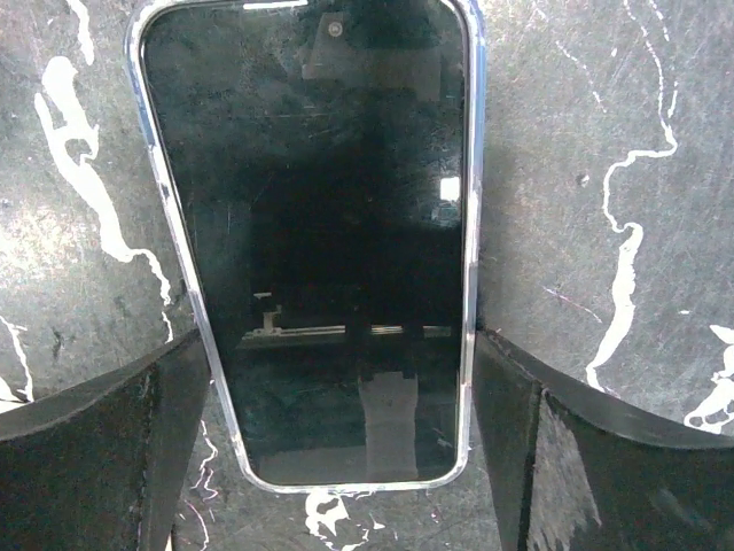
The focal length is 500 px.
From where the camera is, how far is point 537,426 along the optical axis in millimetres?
89

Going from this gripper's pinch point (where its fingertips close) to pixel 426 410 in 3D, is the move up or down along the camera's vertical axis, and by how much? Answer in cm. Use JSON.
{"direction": "down", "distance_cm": 2.3}

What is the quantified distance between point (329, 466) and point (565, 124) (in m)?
0.13

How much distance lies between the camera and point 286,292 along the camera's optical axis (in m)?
0.14

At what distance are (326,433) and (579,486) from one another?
10.0 cm

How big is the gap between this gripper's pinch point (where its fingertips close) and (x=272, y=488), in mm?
65

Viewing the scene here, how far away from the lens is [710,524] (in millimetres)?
51

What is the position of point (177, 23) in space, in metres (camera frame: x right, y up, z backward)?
(-0.040, 0.053, -0.105)

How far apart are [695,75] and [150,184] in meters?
0.14

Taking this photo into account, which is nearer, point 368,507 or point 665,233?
point 665,233

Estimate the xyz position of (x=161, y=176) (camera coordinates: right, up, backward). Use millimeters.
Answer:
(-51, 25, -123)

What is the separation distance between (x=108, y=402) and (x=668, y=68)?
0.456 ft

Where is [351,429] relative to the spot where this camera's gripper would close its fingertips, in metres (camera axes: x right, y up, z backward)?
(0.004, -0.030, -0.010)

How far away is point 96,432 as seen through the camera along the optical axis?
3.13 inches

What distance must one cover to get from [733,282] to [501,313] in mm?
67

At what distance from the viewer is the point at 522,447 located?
96mm

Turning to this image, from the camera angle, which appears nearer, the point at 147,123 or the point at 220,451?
the point at 147,123

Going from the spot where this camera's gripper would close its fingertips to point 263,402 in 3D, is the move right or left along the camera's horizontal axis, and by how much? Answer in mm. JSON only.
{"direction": "left", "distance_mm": 24}

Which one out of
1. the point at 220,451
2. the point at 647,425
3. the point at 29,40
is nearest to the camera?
the point at 647,425

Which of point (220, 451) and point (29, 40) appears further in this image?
point (220, 451)

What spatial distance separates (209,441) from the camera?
171 mm

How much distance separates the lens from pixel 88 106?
0.388 feet

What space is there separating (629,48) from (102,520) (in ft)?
0.47

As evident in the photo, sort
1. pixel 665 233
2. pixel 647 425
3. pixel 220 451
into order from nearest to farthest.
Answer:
pixel 647 425 → pixel 665 233 → pixel 220 451

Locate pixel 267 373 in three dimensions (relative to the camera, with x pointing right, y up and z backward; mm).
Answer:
(-30, -30, -151)

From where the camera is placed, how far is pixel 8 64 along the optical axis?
0.11m

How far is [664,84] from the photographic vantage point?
0.12 m
